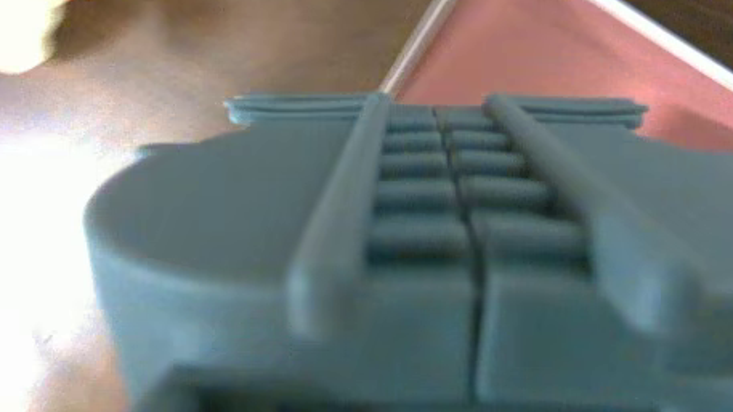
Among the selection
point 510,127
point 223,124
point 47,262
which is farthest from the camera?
point 47,262

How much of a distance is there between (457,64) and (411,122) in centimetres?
16.5

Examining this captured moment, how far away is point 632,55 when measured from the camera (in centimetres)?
21.9

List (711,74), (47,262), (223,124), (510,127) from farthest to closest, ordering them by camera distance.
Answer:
1. (47,262)
2. (223,124)
3. (711,74)
4. (510,127)

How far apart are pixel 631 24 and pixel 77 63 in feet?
0.951

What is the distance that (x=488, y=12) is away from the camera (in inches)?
9.16

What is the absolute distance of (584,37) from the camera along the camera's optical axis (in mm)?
223

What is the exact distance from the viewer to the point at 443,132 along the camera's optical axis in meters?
0.085

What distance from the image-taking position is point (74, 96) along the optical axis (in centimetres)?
30.4

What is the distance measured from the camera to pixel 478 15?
234mm

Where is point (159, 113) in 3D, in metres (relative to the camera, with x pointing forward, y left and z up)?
(0.291, 0.113, 0.051)

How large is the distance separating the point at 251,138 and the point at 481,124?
0.038 meters

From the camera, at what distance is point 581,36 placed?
0.223 meters

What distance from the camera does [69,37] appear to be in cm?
29.8

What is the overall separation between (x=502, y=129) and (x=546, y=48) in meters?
0.170

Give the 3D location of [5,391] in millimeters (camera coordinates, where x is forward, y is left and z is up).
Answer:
(360, 236, -122)

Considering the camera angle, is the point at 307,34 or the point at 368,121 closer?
the point at 368,121

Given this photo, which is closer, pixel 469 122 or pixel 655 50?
pixel 469 122

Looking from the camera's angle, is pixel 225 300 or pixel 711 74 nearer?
pixel 225 300

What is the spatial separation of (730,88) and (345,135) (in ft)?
0.682

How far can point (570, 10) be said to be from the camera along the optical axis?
0.222 metres

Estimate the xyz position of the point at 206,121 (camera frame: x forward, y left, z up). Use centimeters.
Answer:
(28.4, 8.6, 4.6)

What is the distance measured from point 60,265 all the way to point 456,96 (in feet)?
0.850
